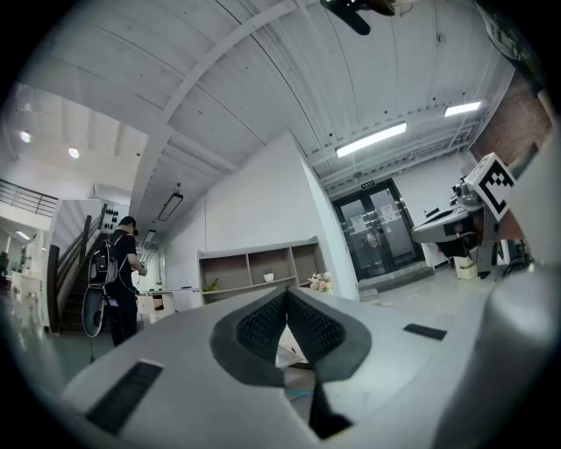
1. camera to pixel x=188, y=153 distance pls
Roughly 1.607 metres.
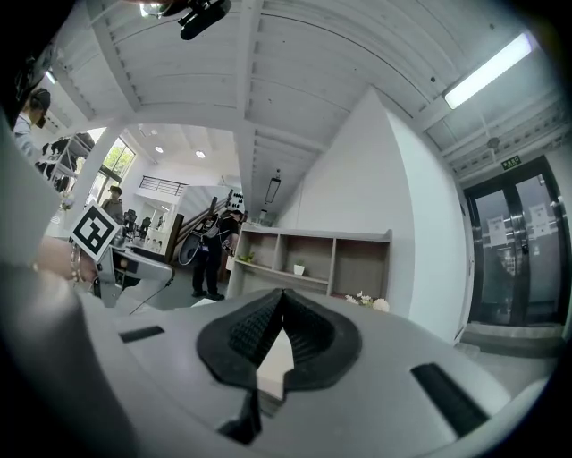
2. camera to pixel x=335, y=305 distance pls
Roughly 0.078 metres.
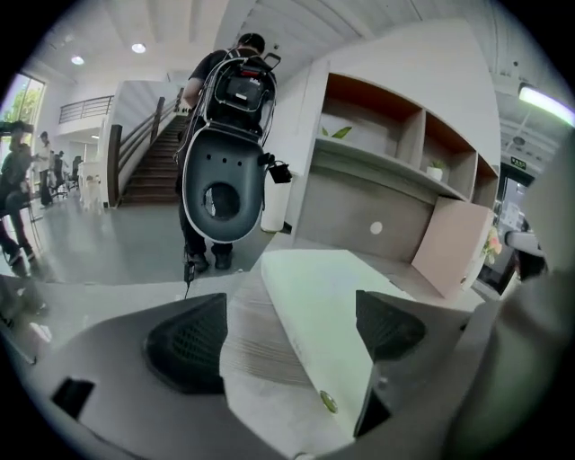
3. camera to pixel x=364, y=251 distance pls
Roughly 0.514 metres.
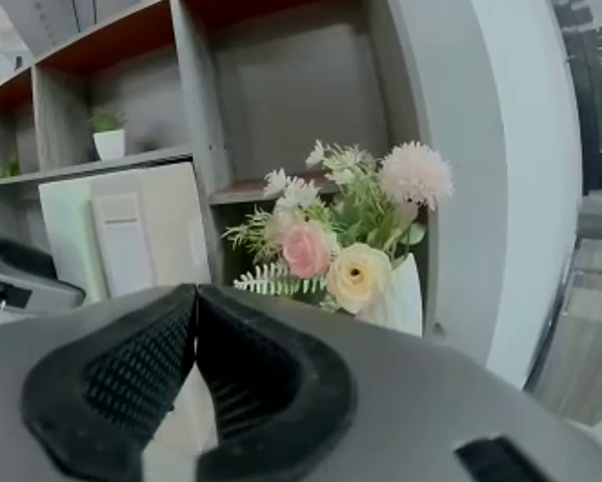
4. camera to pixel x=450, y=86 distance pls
Roughly 0.344 metres.
